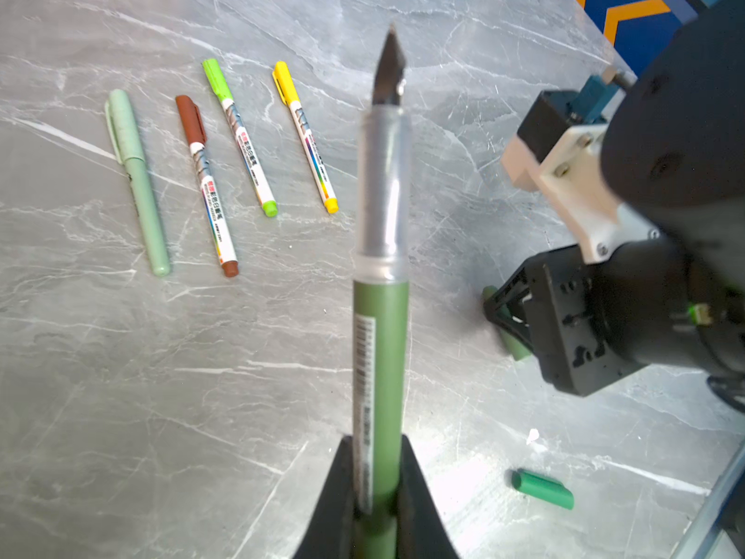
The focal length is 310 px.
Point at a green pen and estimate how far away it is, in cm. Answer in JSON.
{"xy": [120, 117], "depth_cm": 22.0}
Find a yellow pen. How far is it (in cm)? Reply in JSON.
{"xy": [281, 72], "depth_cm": 27.4}
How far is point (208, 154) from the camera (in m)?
0.239
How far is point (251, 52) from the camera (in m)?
0.283
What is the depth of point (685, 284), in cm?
12.9
